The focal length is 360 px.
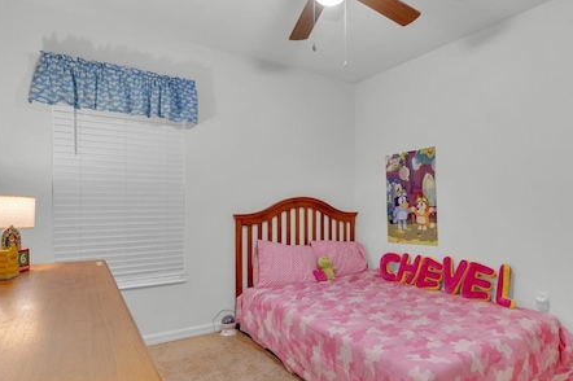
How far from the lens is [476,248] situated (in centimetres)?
294

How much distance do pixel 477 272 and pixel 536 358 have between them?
886 mm

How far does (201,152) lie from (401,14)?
1980 mm

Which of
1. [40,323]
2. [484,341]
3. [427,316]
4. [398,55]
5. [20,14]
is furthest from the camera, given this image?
[398,55]

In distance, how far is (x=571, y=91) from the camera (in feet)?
8.01

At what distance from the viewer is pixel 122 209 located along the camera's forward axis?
300cm

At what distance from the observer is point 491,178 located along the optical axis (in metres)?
2.87

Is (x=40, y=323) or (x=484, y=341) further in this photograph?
(x=484, y=341)

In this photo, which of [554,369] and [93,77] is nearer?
[554,369]

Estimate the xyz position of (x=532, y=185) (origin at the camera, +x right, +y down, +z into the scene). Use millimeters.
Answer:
(1822, -30, 2615)

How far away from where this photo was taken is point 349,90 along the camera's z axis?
169 inches

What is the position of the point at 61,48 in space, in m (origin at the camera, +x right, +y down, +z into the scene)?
(-1.67, -1.05, 2.87)

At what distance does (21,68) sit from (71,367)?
2.74m

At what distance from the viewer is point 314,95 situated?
4023mm

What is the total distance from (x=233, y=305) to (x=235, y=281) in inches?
8.7

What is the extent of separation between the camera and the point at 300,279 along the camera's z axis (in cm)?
329

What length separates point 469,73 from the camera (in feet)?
10.0

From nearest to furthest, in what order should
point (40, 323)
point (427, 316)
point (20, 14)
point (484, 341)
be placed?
point (40, 323) → point (484, 341) → point (427, 316) → point (20, 14)

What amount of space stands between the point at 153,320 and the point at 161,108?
1775mm

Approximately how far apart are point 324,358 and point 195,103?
2.32m

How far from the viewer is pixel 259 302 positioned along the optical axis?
9.57 ft

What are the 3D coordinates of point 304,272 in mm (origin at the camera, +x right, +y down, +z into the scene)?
(168, 770, 3327)

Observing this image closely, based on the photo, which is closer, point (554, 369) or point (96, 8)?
point (554, 369)
